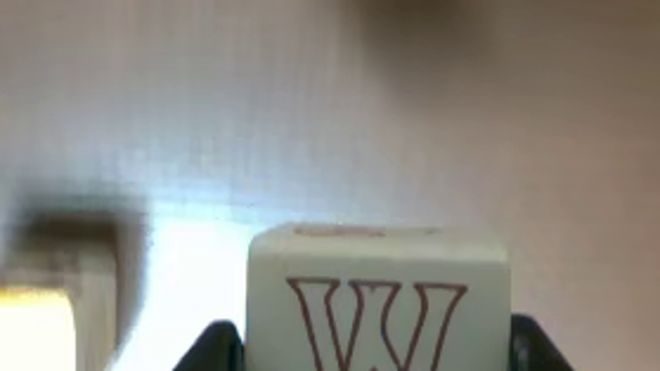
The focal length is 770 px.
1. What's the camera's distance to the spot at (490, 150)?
Maybe 18.2 cm.
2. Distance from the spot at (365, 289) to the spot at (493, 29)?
Around 10.2 cm, point to point.
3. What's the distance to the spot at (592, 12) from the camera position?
About 17.4 cm from the camera.
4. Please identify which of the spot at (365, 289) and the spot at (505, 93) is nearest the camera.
The closer one is the spot at (365, 289).
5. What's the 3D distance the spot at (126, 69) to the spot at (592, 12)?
I get 11.0 cm.
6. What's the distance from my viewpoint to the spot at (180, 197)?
About 18.7 cm from the camera.
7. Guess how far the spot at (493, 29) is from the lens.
17.5 cm or so.
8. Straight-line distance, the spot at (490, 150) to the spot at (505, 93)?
Best guess: 1.4 cm.
